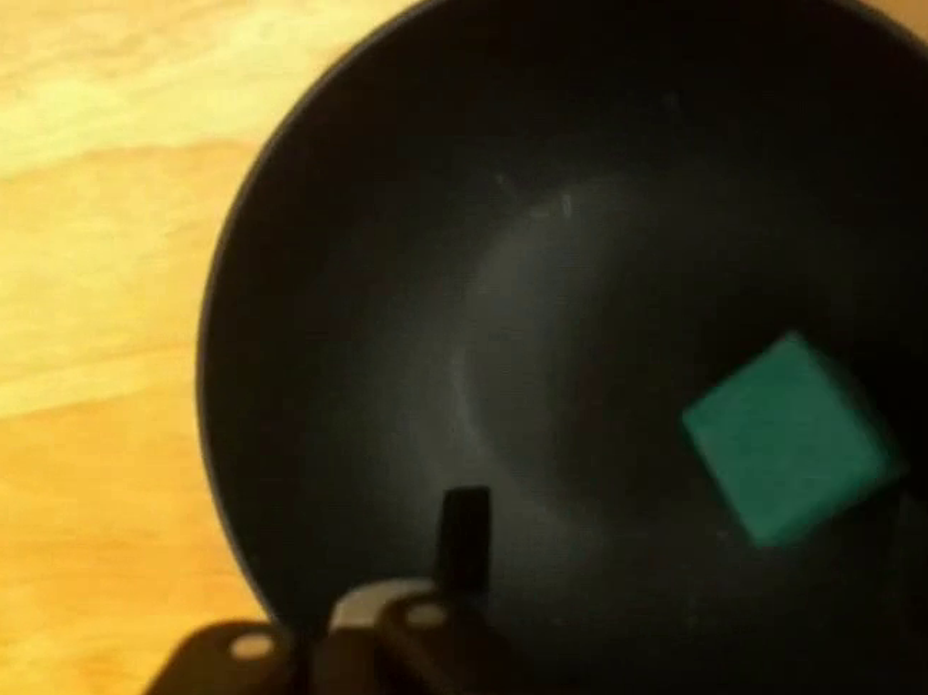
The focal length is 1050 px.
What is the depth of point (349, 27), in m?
0.259
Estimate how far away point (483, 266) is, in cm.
25.7
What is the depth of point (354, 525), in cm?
25.3
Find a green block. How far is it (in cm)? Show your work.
Position in the image: (793, 443)
Endpoints: (744, 366), (836, 514)
Size in pixels = √((836 − 744)² + (514 − 366)²) = 174 px
Actual size ≈ 3.8 cm
Distance = focal length × actual size / size in pixels = 1050 × 3.8 / 174 = 22.9 cm
